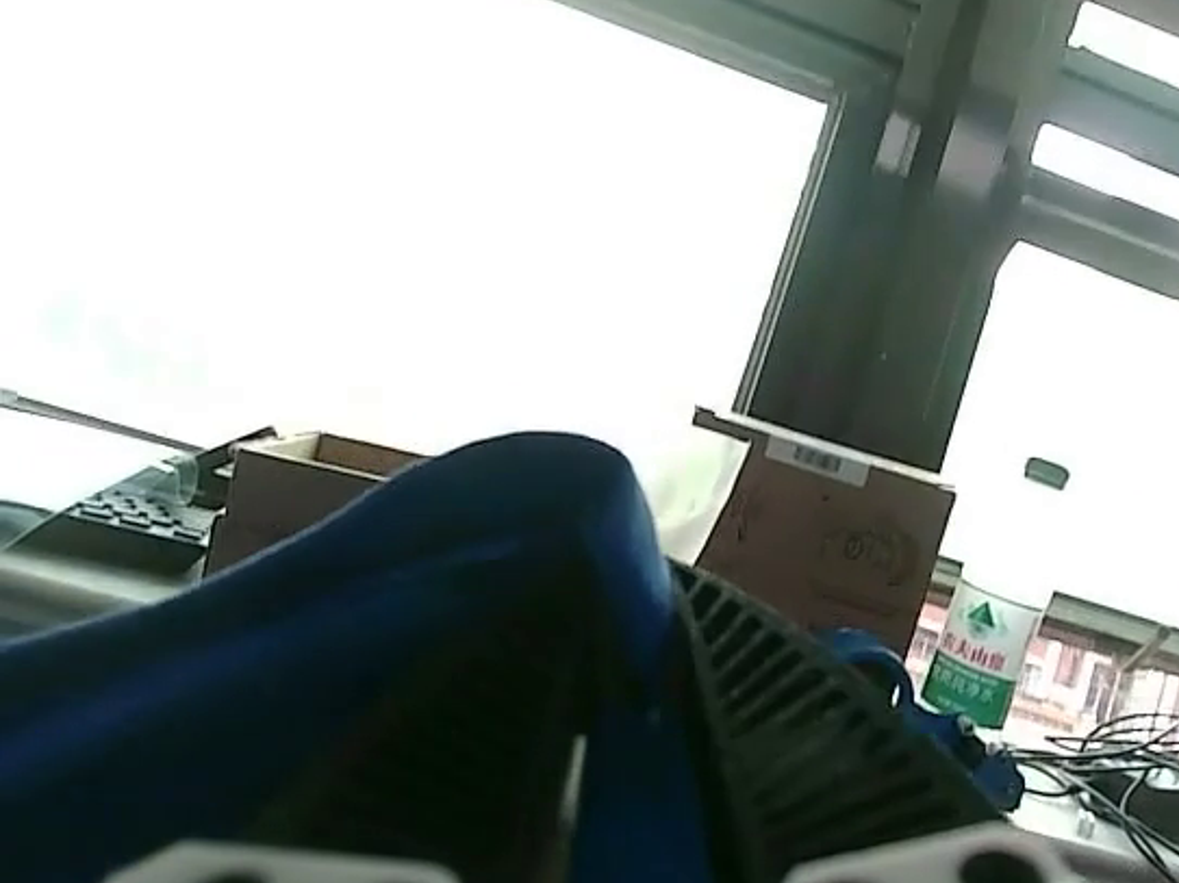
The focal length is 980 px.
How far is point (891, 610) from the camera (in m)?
0.81
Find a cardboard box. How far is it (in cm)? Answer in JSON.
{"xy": [839, 539], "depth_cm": 81.5}
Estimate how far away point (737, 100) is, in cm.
113.2
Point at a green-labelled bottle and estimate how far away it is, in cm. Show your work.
Pixel: (975, 649)
Edges: (958, 582), (1049, 600)
Span in the image = √((1049 − 958)² + (600 − 582)²) = 93 px
Real span ≈ 7.4 cm
Depth = focal length × real span ÷ span in the image = 980 × 7.4 ÷ 93 = 78.0 cm
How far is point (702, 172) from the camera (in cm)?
113.3
